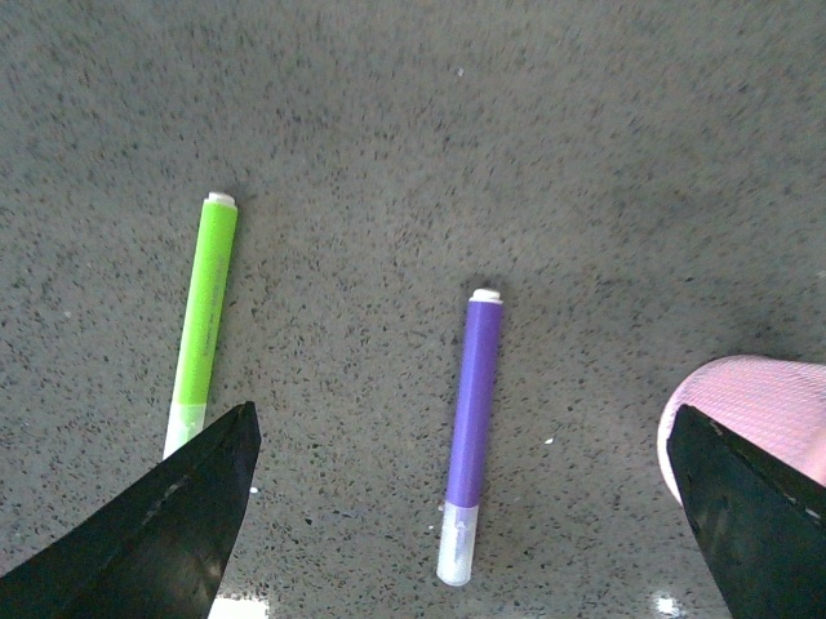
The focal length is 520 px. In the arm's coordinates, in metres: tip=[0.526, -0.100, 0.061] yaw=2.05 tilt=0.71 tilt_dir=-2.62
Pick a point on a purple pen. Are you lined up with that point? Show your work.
Purple pen: at (474, 400)
Where the gripper would land if it went straight down: (435, 418)
Gap right in the picture ≈ 0.017 m
Gap up in the picture ≈ 0.008 m
Picture right, in the arm's axes = (cos(yaw), sin(yaw)) = (cos(2.05), sin(2.05)) = (-0.461, 0.887)
Picture up, in the arm's axes = (-sin(yaw), cos(yaw)) = (-0.887, -0.461)
Move = gap right · picture right + gap up · picture up = 0.017 · (-0.461, 0.887) + 0.008 · (-0.887, -0.461) = (-0.015, 0.011) m
New position = tip + move = (0.526, -0.100) + (-0.015, 0.011) = (0.511, -0.089) m
Length of the move = √((-0.015)² + 0.011²) = 0.019 m
Lined up (within 0.02 m)? 0.019 < 0.02, so yes
